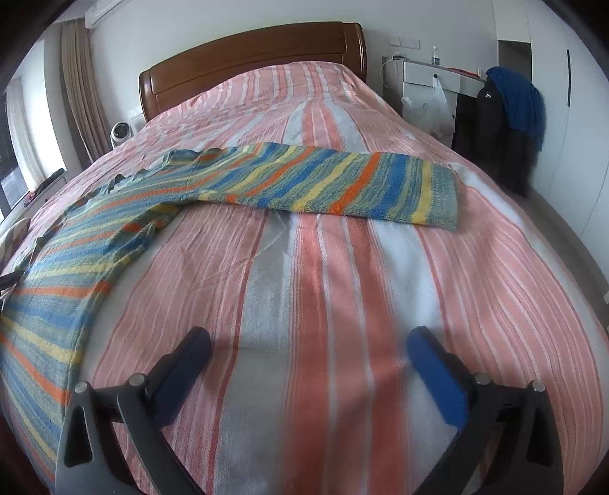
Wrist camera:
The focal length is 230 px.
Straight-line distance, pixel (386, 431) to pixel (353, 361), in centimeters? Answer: 3.8 centimeters
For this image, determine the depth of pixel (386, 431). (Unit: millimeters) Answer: 75 millimeters
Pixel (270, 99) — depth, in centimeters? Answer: 85.8 centimeters
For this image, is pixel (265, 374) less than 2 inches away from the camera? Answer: Nope
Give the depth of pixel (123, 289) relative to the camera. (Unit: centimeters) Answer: 13.9 centimeters
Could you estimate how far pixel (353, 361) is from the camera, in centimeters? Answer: 10.2 centimeters
